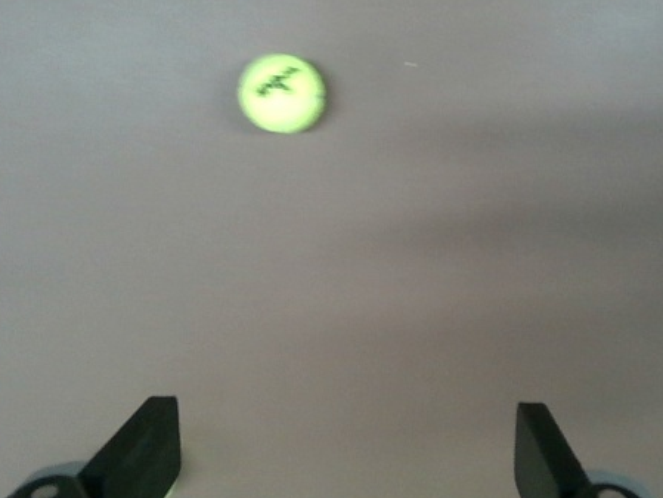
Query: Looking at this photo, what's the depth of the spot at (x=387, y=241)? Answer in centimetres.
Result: 58.0 cm
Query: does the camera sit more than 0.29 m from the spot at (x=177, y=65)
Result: Yes
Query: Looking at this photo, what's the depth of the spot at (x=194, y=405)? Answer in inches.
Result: 24.8 in
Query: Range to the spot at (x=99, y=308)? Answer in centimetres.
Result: 60.1 cm
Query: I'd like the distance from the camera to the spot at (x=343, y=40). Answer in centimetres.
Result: 52.7 cm
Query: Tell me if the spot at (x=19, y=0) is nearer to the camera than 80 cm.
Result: Yes
